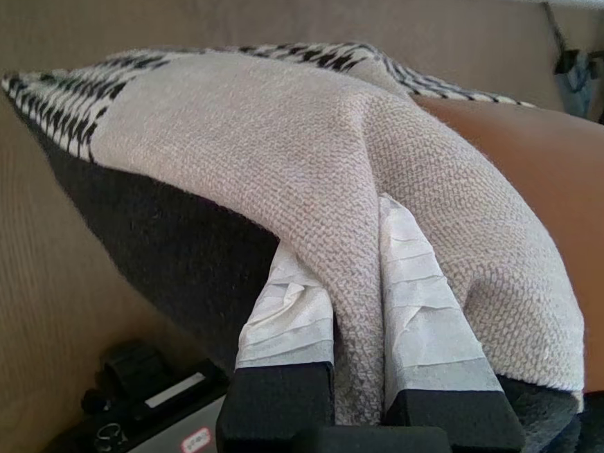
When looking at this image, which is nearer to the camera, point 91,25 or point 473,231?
point 473,231

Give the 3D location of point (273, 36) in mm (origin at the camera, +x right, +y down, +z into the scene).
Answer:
(-46, -313, 745)

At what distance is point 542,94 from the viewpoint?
140.0 cm

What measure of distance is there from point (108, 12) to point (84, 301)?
15.26 inches

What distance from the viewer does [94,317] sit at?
646 millimetres

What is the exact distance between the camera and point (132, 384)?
57.8 centimetres

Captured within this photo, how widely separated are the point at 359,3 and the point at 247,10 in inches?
10.25

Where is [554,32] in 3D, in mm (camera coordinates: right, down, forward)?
(774, -596, 1372)

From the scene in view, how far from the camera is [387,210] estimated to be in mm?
127

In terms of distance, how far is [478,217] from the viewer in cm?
13.0

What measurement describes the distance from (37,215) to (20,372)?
0.208 m

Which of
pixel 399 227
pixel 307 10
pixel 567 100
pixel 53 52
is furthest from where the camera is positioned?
pixel 567 100

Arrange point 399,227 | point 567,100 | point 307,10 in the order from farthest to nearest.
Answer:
point 567,100 > point 307,10 > point 399,227

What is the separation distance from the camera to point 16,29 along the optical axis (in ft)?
1.705

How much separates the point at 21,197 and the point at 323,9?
1.860ft

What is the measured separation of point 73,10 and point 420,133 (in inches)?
22.20

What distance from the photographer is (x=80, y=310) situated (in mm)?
631

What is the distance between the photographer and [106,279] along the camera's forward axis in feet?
2.143

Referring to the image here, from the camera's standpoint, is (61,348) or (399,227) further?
(61,348)

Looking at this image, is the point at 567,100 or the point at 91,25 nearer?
the point at 91,25

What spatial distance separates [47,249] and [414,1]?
2.785ft

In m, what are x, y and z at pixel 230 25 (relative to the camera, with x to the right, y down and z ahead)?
(-0.109, -0.306, 0.690)

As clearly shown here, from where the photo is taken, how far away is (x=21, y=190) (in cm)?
57.1
